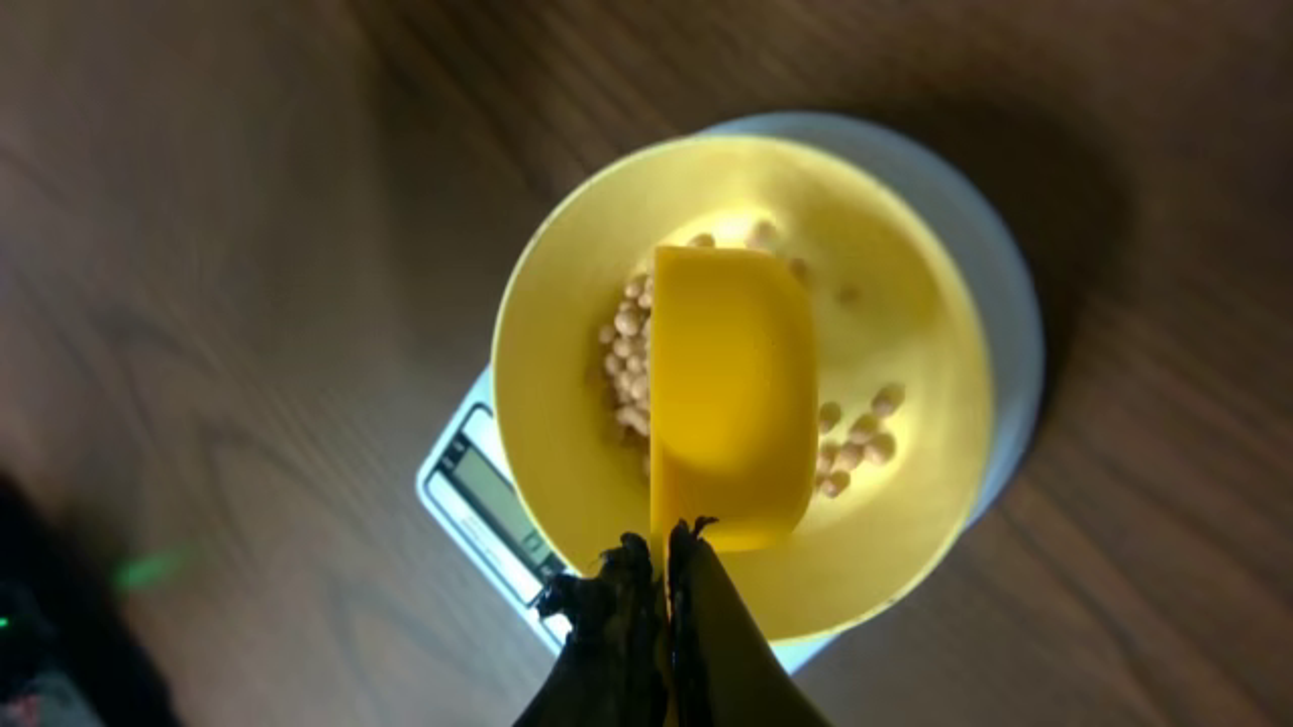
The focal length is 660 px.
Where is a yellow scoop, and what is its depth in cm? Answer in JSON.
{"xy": [734, 346], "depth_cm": 11.3}
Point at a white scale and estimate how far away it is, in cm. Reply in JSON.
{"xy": [465, 475], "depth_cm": 26.3}
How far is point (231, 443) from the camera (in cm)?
33.8
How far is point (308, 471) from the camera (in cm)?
31.9
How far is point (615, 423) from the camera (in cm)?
19.7
